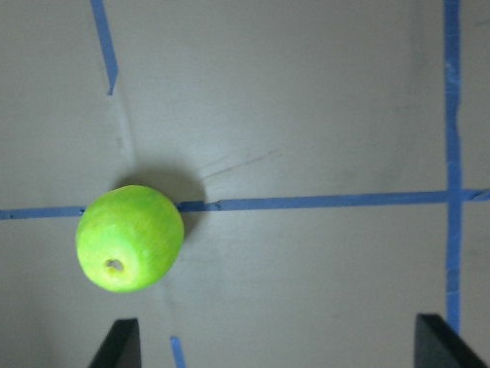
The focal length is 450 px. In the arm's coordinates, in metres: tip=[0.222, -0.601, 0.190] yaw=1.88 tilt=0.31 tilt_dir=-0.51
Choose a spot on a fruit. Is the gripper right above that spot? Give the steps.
Fruit: pixel (129, 231)
Where the gripper would land: (314, 167)
Offset right in the image ≈ -0.128 m
Offset up in the image ≈ -0.040 m
Image right, in the arm's axes = (cos(yaw), sin(yaw)) = (cos(1.88), sin(1.88)) = (-0.304, 0.953)
Image up, in the arm's axes = (-sin(yaw), cos(yaw)) = (-0.953, -0.304)
Move = offset right × image right + offset up × image up = -0.128 × (-0.304, 0.953) + (-0.040) × (-0.953, -0.304) = (0.077, -0.110) m
New position = tip + move = (0.222, -0.601) + (0.077, -0.110) = (0.299, -0.711) m
Distance to move = √(0.077² + (-0.110)²) = 0.134 m
Lined up (within 0.02 m)? 0.134 ≥ 0.02, so no
